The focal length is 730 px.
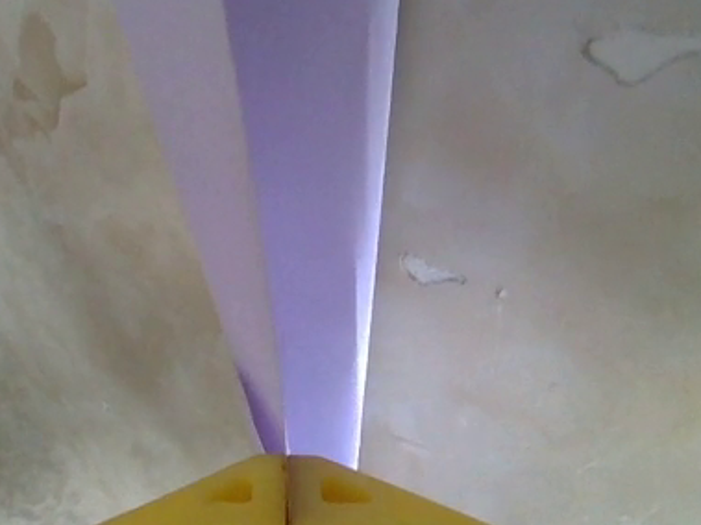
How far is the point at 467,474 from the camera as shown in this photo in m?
0.146

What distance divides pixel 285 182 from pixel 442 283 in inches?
1.44

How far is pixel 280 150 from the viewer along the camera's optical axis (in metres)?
0.138

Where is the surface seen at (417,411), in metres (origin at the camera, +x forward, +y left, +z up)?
(0.148, -0.013, -0.029)

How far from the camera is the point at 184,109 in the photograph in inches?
6.08

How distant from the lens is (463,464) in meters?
0.145

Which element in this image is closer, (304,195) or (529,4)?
(529,4)

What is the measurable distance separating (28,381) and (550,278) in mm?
283

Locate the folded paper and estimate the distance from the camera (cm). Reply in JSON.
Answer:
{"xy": [319, 47], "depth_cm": 11.9}

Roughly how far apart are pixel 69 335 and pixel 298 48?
0.182 meters

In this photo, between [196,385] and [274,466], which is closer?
[274,466]

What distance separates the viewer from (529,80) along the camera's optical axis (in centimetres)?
10.0

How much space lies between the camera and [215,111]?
0.147 m

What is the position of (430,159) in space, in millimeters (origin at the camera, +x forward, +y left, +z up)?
(117, -12, 17)

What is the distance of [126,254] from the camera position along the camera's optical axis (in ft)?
0.667

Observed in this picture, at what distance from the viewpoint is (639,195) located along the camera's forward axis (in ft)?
0.321

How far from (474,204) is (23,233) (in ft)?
0.639

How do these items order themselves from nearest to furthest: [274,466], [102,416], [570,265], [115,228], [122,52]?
[274,466], [570,265], [122,52], [115,228], [102,416]
